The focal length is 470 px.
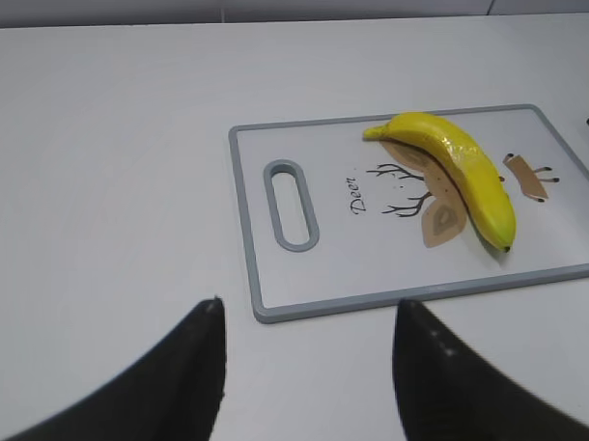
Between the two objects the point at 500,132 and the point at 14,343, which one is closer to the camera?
the point at 14,343

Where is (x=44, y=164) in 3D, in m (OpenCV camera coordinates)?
(-0.245, -0.055, 0.472)

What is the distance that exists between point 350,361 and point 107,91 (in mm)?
409

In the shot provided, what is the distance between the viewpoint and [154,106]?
1.756ft

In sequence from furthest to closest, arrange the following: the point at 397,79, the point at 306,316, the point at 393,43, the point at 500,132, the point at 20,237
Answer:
the point at 393,43
the point at 397,79
the point at 500,132
the point at 20,237
the point at 306,316

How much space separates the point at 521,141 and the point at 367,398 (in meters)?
0.341

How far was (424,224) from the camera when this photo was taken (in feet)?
1.445

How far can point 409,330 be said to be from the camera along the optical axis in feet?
0.337

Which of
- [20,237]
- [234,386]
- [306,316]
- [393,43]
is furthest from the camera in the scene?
[393,43]

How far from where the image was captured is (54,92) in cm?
54.3

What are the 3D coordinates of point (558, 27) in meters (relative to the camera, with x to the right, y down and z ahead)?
(0.385, -0.281, 0.685)

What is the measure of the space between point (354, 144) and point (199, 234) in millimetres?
194

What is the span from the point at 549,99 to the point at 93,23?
0.603 metres

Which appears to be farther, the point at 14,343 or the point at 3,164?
the point at 3,164

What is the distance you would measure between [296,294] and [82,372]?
16.6 centimetres

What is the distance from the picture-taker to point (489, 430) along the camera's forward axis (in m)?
0.066

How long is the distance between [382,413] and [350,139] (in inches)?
11.10

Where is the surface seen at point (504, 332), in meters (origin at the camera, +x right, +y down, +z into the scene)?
(0.169, 0.090, 0.383)

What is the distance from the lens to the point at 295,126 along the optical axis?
51.9cm

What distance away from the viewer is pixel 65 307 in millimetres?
378

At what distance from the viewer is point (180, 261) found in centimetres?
40.8

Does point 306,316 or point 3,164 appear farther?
point 3,164

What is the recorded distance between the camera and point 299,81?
0.577m
